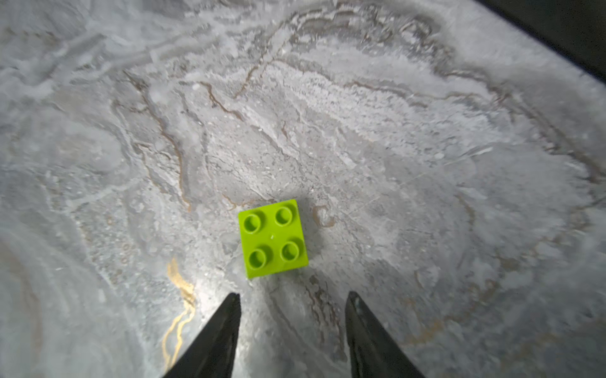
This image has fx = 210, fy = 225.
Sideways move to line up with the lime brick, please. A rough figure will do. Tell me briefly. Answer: From here, 1 cm left.
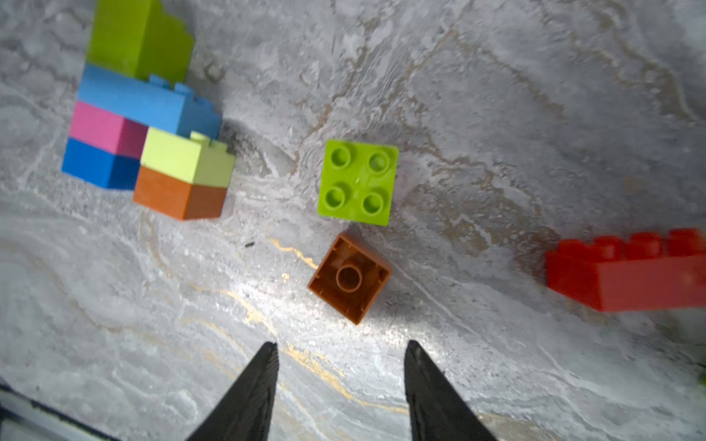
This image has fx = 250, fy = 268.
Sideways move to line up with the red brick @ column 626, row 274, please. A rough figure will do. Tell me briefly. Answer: From here, 12 cm right.
